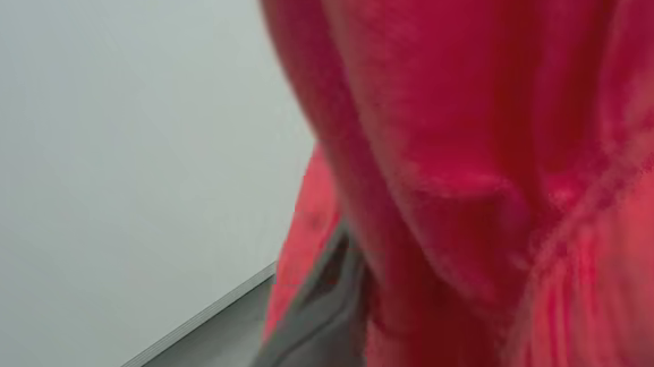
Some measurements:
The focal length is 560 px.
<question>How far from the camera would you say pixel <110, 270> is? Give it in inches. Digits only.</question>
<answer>24.1</answer>
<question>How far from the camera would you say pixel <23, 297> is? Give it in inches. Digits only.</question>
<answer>22.1</answer>
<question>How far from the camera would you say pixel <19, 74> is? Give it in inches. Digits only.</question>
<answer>19.5</answer>
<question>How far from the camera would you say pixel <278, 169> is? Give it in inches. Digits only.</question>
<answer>28.0</answer>
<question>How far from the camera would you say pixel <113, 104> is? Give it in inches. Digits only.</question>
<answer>21.8</answer>
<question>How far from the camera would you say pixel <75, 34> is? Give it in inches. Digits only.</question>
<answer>20.2</answer>
